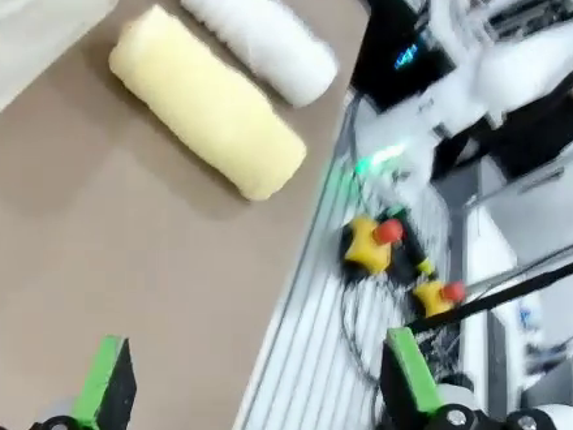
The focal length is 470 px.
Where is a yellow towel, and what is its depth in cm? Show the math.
Location: (218, 111)
Edge pixels: (125, 32), (291, 176)
Size in pixels = sqrt((291 - 125)^2 + (176 - 32)^2) = 220 px
Actual size: about 20.9 cm
Depth = focal length * actual size / size in pixels = 470 * 20.9 / 220 = 44.6 cm
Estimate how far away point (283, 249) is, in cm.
50.4
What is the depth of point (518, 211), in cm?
248.4
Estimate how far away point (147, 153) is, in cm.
43.1
